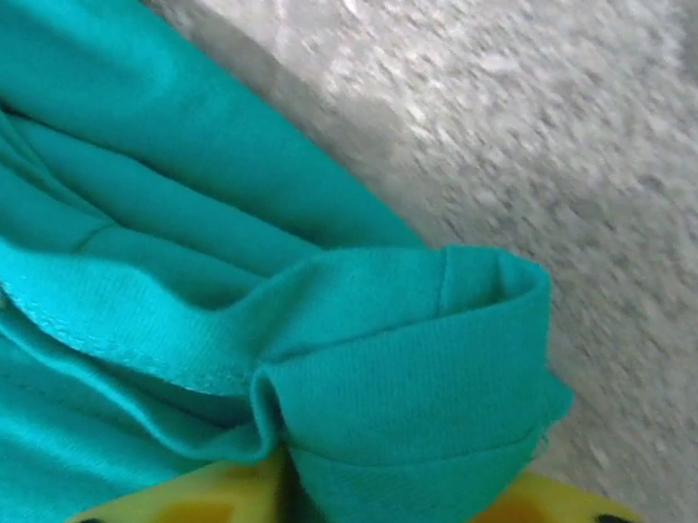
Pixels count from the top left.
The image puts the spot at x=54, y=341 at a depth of 84 millimeters.
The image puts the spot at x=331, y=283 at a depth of 71 millimeters.
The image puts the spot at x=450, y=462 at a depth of 61 millimeters.
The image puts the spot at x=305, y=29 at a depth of 87 millimeters.
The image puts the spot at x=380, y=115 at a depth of 86 millimeters.
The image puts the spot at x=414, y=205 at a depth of 87 millimeters.
